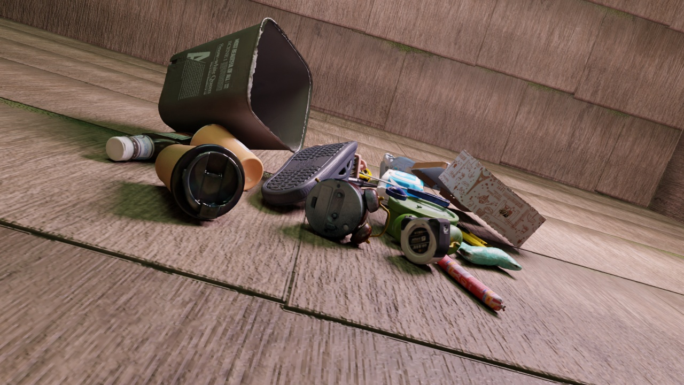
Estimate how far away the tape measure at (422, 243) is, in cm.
67.7
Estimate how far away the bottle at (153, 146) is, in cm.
80.6
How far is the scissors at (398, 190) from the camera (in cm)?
83.6
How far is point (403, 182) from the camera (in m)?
0.969
